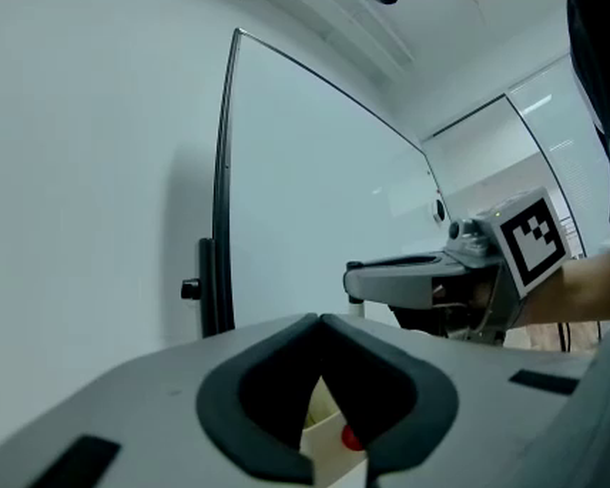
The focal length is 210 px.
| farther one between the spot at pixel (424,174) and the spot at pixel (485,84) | the spot at pixel (485,84) |
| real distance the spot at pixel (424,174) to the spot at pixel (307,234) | 79.5 cm |
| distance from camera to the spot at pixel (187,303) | 44.1 cm |
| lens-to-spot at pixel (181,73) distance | 52.8 cm |
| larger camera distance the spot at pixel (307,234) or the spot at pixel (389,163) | the spot at pixel (389,163) |
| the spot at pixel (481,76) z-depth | 121.8 cm |
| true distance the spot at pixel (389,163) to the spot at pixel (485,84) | 185.3 cm |
